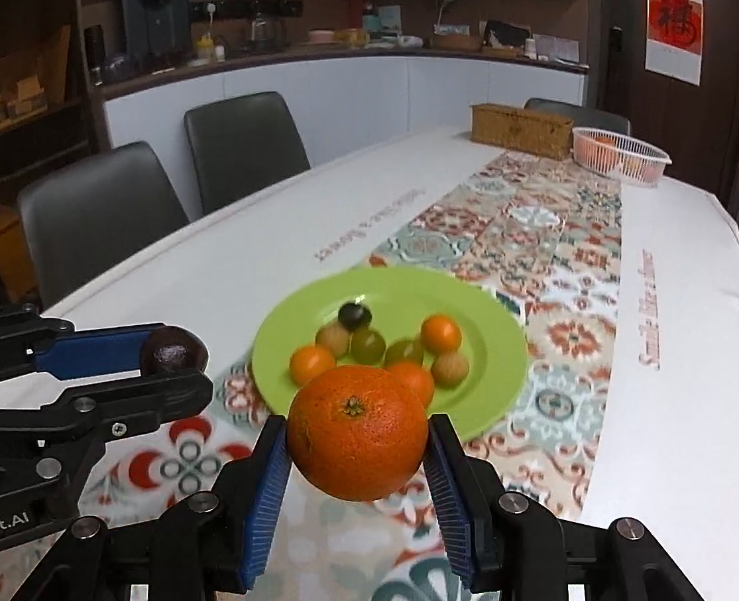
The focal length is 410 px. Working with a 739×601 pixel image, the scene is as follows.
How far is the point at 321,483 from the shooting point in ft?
0.322

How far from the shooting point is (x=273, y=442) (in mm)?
98

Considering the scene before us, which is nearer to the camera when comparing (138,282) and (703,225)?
(138,282)

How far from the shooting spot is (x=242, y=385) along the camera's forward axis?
0.311m

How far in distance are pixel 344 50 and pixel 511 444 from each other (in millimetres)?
1675

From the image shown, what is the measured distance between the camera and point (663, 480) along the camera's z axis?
0.214 metres

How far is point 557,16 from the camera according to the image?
1.531 metres

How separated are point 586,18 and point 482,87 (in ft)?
2.329

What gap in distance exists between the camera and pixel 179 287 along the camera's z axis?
437 millimetres

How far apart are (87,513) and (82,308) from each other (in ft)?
0.967

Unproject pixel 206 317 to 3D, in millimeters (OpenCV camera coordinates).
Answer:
(-164, 16, 388)

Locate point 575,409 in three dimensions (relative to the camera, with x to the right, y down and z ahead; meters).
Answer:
(0.159, 0.082, 0.278)

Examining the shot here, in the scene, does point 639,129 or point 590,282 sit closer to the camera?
point 590,282

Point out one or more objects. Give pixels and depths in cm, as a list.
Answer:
- plate (491,383): 28.5 cm
- avocado (173,349): 13.1 cm

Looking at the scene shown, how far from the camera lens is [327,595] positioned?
17.6cm

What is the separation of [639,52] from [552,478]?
2.346 metres

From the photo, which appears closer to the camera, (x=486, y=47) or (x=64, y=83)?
(x=64, y=83)

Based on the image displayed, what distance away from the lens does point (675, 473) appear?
216 millimetres
